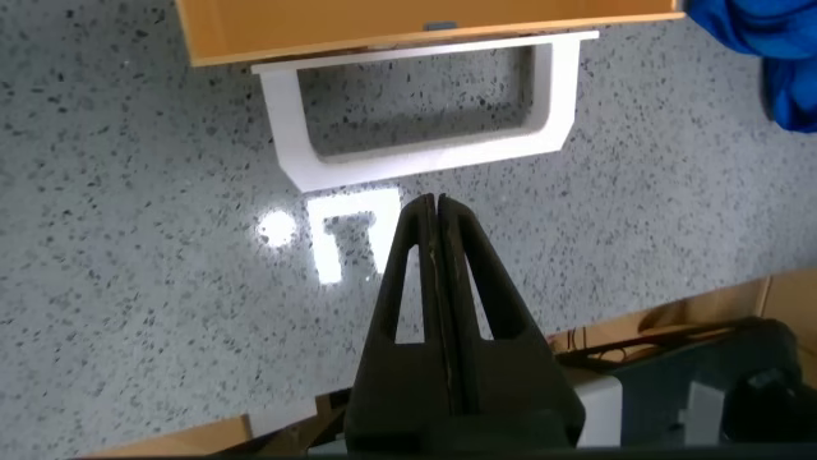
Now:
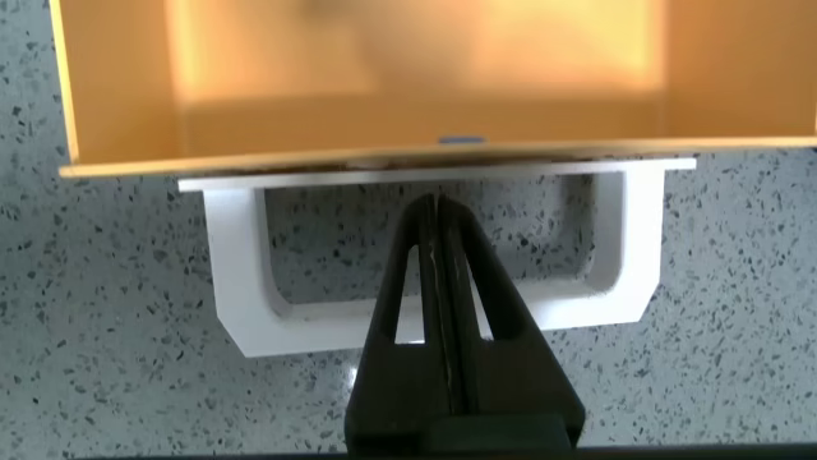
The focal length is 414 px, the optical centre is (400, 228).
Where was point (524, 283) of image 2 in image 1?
[483, 133]
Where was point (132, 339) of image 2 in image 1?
[200, 196]
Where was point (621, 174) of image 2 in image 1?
[550, 45]
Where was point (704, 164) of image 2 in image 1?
[613, 33]
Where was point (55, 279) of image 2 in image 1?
[133, 155]
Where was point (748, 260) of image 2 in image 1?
[639, 106]
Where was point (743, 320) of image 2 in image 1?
[633, 151]
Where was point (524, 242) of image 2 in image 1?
[482, 102]
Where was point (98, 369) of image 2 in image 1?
[179, 221]
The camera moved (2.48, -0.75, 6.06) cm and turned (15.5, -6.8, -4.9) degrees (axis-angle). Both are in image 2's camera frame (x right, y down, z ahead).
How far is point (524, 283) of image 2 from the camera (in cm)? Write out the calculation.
In image 1: (483, 133)
Lens distortion: small
Without the rotation = (483, 133) rotated by (-15.5, 6.8, 4.9) degrees = (536, 255)
Disparity in y = 255 - 283 = -28 px
Pixels from centre = 255 - 228 = 27 px
Depth = (focal length * move down - pixels from centre * move ahead) / disparity = (414 * (-0.75) - 27 * 6.06) / (-28) = (-310.5 - 163.62) / (-28) = -474.12 / (-28) = 16.9 cm
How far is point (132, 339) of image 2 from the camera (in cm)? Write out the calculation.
In image 1: (200, 196)
Lens distortion: small
Without the rotation = (200, 196) rotated by (-15.5, 6.8, 4.9) degrees = (255, 293)
Disparity in x = 255 - 132 = 123 px
Pixels from centre = 255 - 400 = -145 px
Depth = (focal length * move right - pixels from centre * move ahead) / disparity = (414 * 2.48 - (-145) * 6.06) / 123 = (1026.72 - (-878.7)) / 123 = 1905.42 / 123 = 15.5 cm
